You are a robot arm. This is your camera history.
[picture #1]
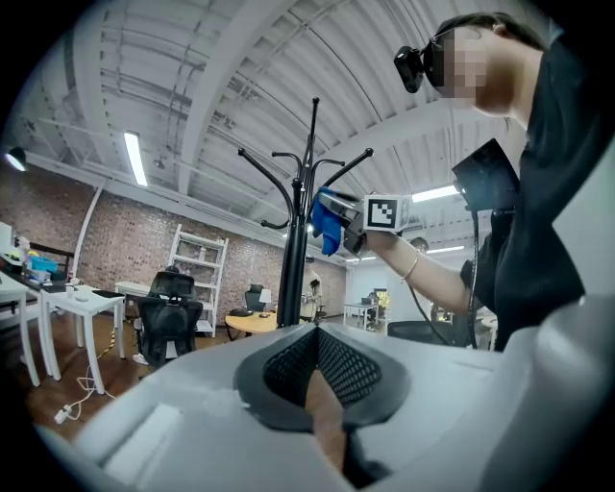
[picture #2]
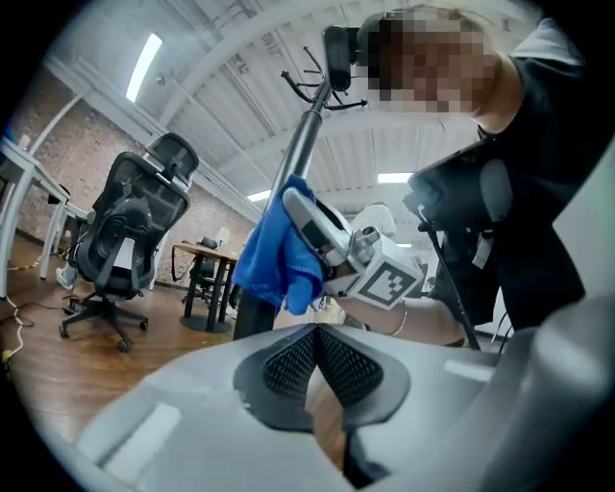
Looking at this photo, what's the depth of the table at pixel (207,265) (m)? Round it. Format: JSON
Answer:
{"answer_m": 2.30}
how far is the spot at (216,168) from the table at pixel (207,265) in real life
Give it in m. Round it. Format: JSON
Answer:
{"answer_m": 2.27}
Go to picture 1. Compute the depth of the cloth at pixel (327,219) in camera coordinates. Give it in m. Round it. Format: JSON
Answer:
{"answer_m": 0.34}
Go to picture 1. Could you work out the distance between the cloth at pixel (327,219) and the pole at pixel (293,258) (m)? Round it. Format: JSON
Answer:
{"answer_m": 0.12}
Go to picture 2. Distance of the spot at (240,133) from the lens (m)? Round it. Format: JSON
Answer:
{"answer_m": 2.07}
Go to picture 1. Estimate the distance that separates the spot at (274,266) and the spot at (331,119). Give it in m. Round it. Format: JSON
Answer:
{"answer_m": 3.67}
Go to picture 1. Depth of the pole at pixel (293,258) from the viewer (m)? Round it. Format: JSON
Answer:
{"answer_m": 0.33}
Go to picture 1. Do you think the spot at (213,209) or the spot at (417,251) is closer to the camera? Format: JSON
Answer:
{"answer": "spot at (417,251)"}
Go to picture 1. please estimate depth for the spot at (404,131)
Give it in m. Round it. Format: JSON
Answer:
{"answer_m": 1.06}
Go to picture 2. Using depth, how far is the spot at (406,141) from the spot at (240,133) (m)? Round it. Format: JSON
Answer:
{"answer_m": 2.84}
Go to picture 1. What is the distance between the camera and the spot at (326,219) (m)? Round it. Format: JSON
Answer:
{"answer_m": 0.34}
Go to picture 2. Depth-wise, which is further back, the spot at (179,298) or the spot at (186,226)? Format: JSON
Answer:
{"answer": "spot at (186,226)"}
